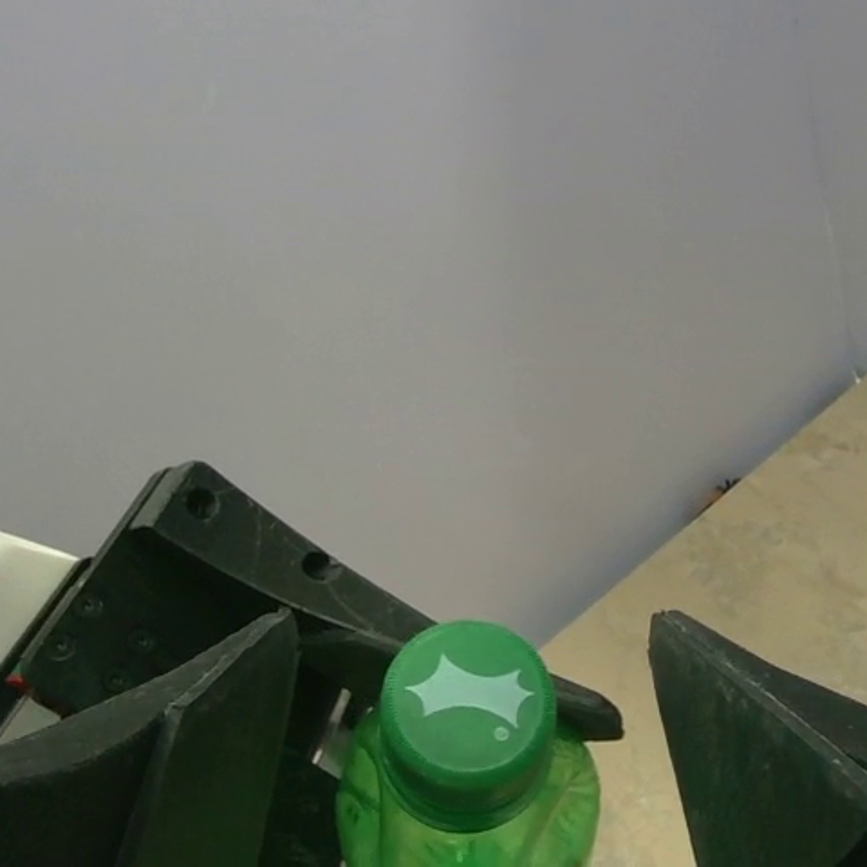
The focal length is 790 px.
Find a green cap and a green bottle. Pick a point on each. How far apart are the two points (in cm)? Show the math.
Green cap: pixel (468, 694), depth ≈ 13.1 cm
Green bottle: pixel (468, 786), depth ≈ 12.5 cm
Offset in the image plane ≈ 1.3 cm
Depth offset = 13.1 − 12.5 = 0.6 cm
Total distance = √(offset in the image plane² + depth offset²) = √(1.3² + 0.6²) = 1.4 cm
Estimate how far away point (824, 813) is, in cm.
7.4
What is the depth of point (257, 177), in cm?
54.4
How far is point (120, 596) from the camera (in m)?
0.186
